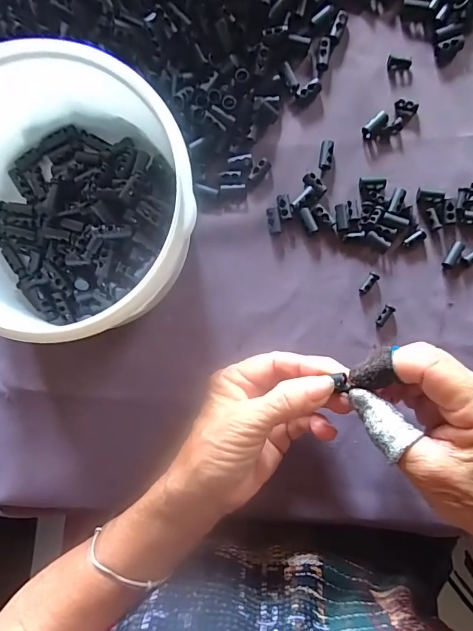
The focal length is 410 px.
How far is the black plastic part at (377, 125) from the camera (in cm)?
29.1
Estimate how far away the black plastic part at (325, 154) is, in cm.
29.3
